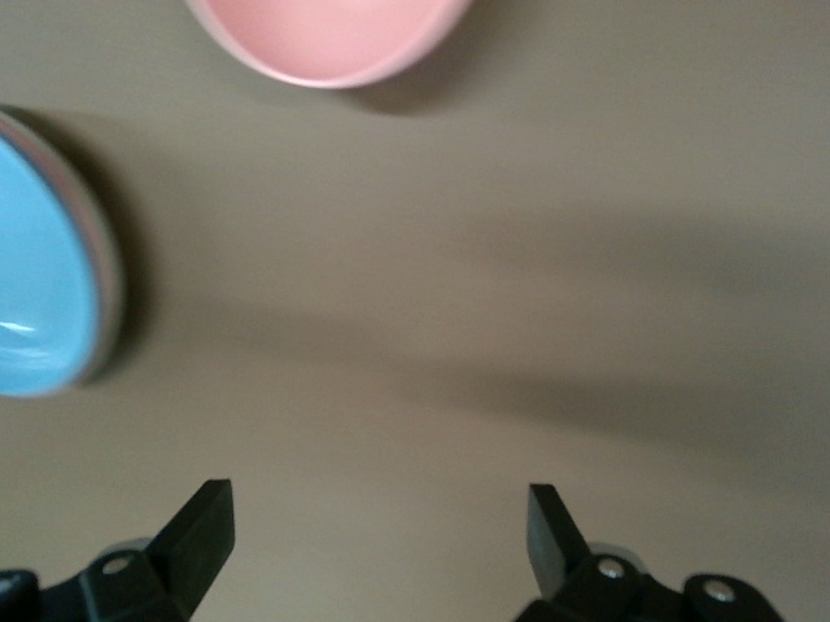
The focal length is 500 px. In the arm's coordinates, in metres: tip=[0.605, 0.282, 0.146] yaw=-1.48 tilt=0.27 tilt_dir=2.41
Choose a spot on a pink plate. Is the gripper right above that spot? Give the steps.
Pink plate: pixel (324, 44)
Where the gripper would land: (446, 342)
Error right in the image ≈ -0.060 m
Error up in the image ≈ 0.160 m
Image right, in the arm's axes = (cos(yaw), sin(yaw)) = (cos(-1.48), sin(-1.48)) = (0.091, -0.996)
Image up, in the arm's axes = (-sin(yaw), cos(yaw)) = (0.996, 0.091)
Move = error right * image right + error up * image up = -0.060 * (0.091, -0.996) + 0.160 * (0.996, 0.091) = (0.154, 0.074) m
New position = tip + move = (0.605, 0.282) + (0.154, 0.074) = (0.759, 0.356) m
Distance to move = sqrt(0.154^2 + 0.074^2) = 0.171 m
Lined up (within 0.02 m)? 0.171 >= 0.02, so no
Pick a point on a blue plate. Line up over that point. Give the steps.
Blue plate: pixel (59, 266)
Where the gripper would land: (446, 342)
Error right in the image ≈ -0.247 m
Error up in the image ≈ 0.043 m
Image right, in the arm's axes = (cos(yaw), sin(yaw)) = (cos(-1.48), sin(-1.48)) = (0.091, -0.996)
Image up, in the arm's axes = (-sin(yaw), cos(yaw)) = (0.996, 0.091)
Move = error right * image right + error up * image up = -0.247 * (0.091, -0.996) + 0.043 * (0.996, 0.091) = (0.020, 0.250) m
New position = tip + move = (0.605, 0.282) + (0.020, 0.250) = (0.625, 0.532) m
Distance to move = sqrt(0.020^2 + 0.250^2) = 0.251 m
Lined up before the move (within 0.02 m)? 0.251 >= 0.02, so no
